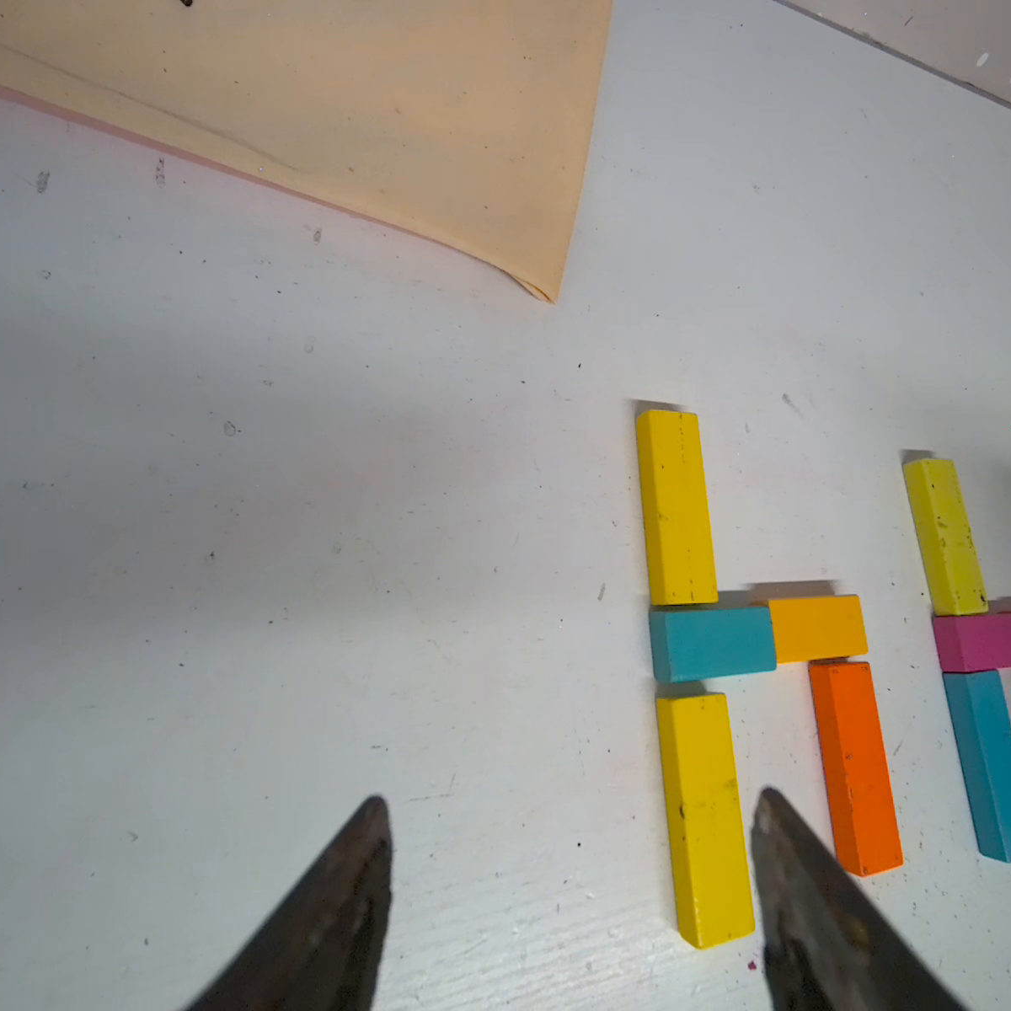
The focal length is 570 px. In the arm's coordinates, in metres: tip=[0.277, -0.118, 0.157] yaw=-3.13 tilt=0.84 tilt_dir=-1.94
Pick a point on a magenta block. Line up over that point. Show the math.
Magenta block: at (977, 640)
Going straight down, the gripper lands at: (426, 739)
Offset right in the picture ≈ 0.307 m
Offset up in the picture ≈ 0.039 m
Picture right, in the arm's axes = (cos(yaw), sin(yaw)) = (cos(-3.13), sin(-3.13)) = (-1.000, -0.012)
Picture up, in the arm's axes = (-sin(yaw), cos(yaw)) = (0.012, -1.000)
Move = offset right · picture right + offset up · picture up = 0.307 · (-1.000, -0.012) + 0.039 · (0.012, -1.000) = (-0.307, -0.043) m
Goal = tip + move = (0.277, -0.118) + (-0.307, -0.043) = (-0.030, -0.161) m
Length of the move = √((-0.307)² + (-0.043)²) = 0.310 m
Already lined up (within 0.02 m)? 0.310 ≥ 0.02, so no
